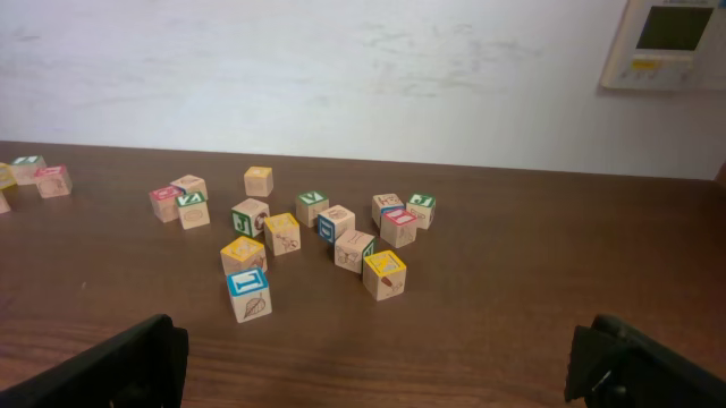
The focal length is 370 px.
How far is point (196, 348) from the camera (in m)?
0.287
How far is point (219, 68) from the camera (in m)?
0.564
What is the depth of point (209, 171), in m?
0.564
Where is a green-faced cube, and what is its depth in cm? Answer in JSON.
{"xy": [422, 203], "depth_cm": 43.9}
